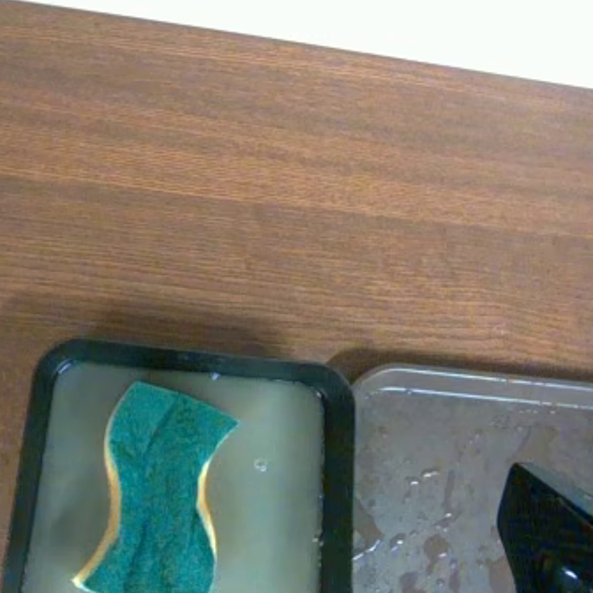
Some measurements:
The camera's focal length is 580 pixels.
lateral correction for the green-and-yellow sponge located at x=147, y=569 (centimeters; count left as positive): +3.9
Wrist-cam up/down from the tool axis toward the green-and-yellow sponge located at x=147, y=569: down
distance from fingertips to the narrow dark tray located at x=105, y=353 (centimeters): 26.8
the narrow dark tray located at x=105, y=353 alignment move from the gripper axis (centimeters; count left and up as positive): [+7.2, -11.6]
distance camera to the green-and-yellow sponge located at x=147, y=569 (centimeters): 30.3
